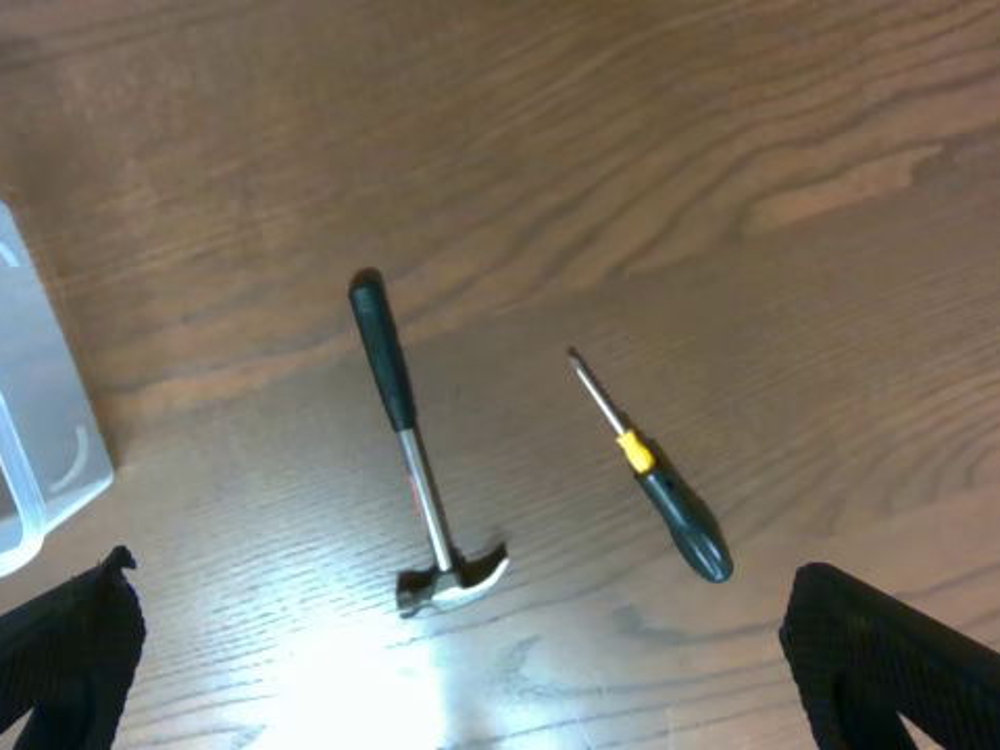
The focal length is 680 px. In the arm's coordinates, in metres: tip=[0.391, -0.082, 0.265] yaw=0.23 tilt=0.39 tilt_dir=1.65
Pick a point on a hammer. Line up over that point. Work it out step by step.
Hammer: pixel (442, 586)
Spot straight below the gripper: (427, 416)
Error right in the image ≈ 0.009 m
Error up in the image ≈ -0.093 m
Image right, in the arm's axes = (cos(yaw), sin(yaw)) = (cos(0.23), sin(0.23)) = (0.974, 0.228)
Image up, in the arm's axes = (-sin(yaw), cos(yaw)) = (-0.228, 0.974)
Move = error right * image right + error up * image up = 0.009 * (0.974, 0.228) + (-0.093) * (-0.228, 0.974) = (0.030, -0.089) m
Goal = tip + move = (0.391, -0.082) + (0.030, -0.089) = (0.421, -0.171) m
Length of the move = sqrt(0.030^2 + (-0.089)^2) = 0.094 m
Lined up already (within 0.02 m)? 0.094 >= 0.02, so no
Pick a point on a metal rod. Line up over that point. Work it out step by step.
Metal rod: pixel (413, 451)
Spot straight below the gripper: (427, 416)
Error right in the image ≈ -0.007 m
Error up in the image ≈ -0.019 m
Image right, in the arm's axes = (cos(yaw), sin(yaw)) = (cos(0.23), sin(0.23)) = (0.974, 0.228)
Image up, in the arm's axes = (-sin(yaw), cos(yaw)) = (-0.228, 0.974)
Move = error right * image right + error up * image up = -0.007 * (0.974, 0.228) + (-0.019) * (-0.228, 0.974) = (-0.002, -0.020) m
Goal = tip + move = (0.391, -0.082) + (-0.002, -0.020) = (0.389, -0.102) m
Length of the move = sqrt((-0.002)^2 + (-0.020)^2) = 0.02010 m
Lined up already (within 0.02 m)? 0.02010 >= 0.02, so no
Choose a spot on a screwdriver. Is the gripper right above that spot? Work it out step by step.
Screwdriver: pixel (686, 517)
Spot straight below the gripper: (427, 416)
Error right in the image ≈ 0.141 m
Error up in the image ≈ -0.054 m
Image right, in the arm's axes = (cos(yaw), sin(yaw)) = (cos(0.23), sin(0.23)) = (0.974, 0.228)
Image up, in the arm's axes = (-sin(yaw), cos(yaw)) = (-0.228, 0.974)
Move = error right * image right + error up * image up = 0.141 * (0.974, 0.228) + (-0.054) * (-0.228, 0.974) = (0.150, -0.020) m
Goal = tip + move = (0.391, -0.082) + (0.150, -0.020) = (0.541, -0.102) m
Length of the move = sqrt(0.150^2 + (-0.020)^2) = 0.151 m
Lined up (within 0.02 m)? 0.151 >= 0.02, so no
